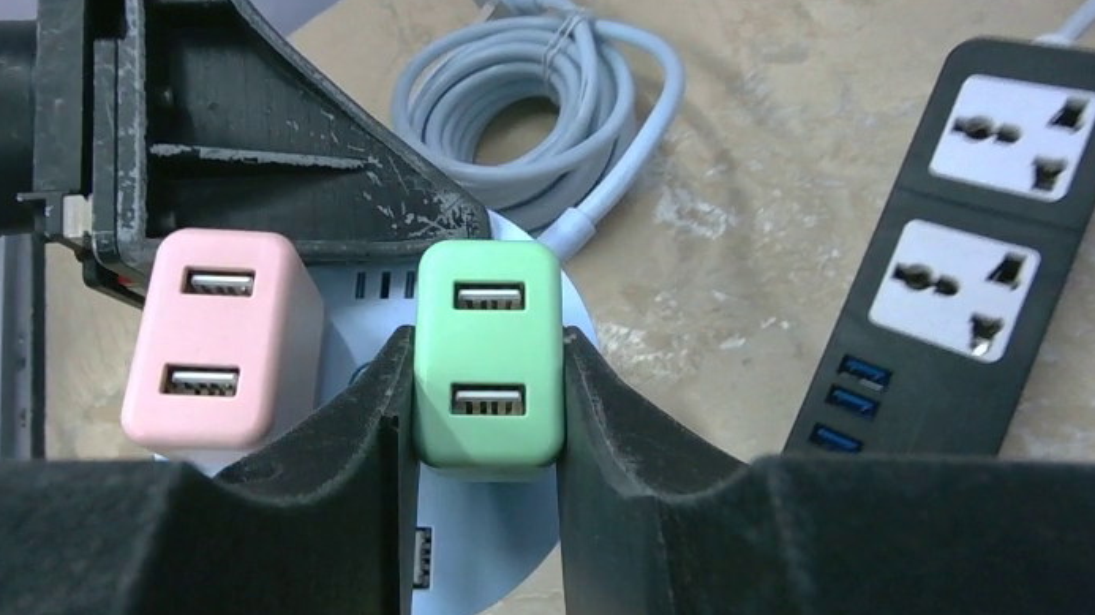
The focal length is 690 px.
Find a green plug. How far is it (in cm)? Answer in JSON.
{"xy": [487, 429], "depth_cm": 11.3}
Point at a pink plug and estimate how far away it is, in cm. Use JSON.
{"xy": [222, 381], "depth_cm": 11.9}
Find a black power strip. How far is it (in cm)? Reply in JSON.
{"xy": [994, 196], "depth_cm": 19.5}
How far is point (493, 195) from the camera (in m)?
0.289
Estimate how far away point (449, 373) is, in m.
0.116
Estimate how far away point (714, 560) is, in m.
0.043
